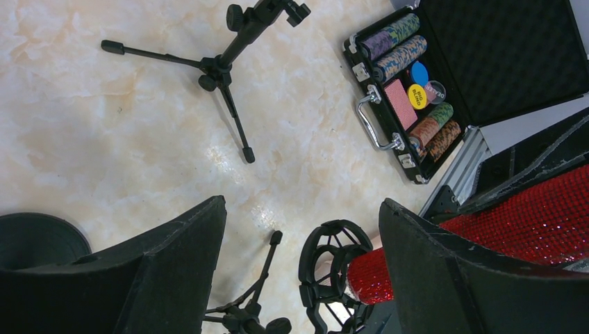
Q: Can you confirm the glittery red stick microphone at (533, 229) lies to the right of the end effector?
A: Yes.
